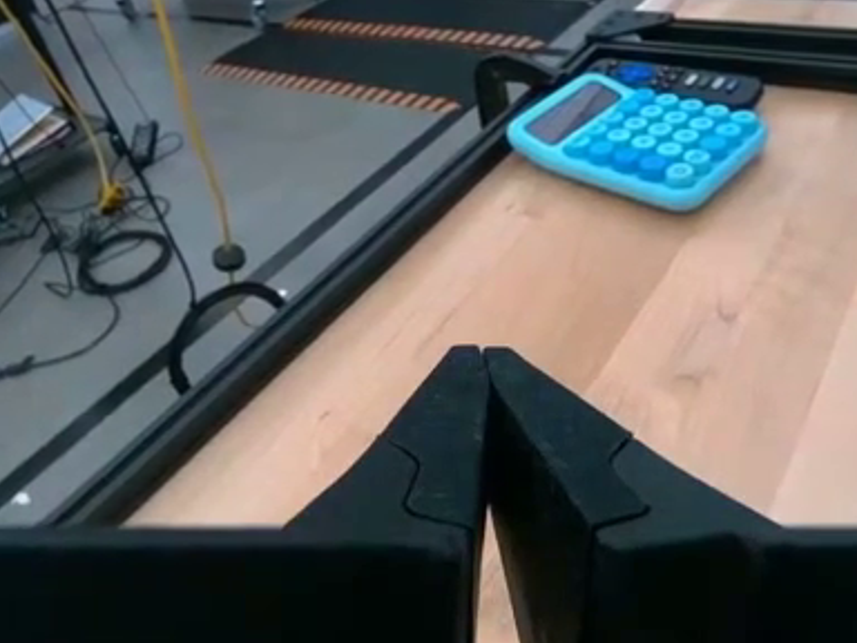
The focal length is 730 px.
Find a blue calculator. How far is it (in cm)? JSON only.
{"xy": [655, 146], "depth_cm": 47.7}
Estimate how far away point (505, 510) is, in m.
0.09
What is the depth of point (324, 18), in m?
3.58
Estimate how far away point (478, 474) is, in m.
0.07
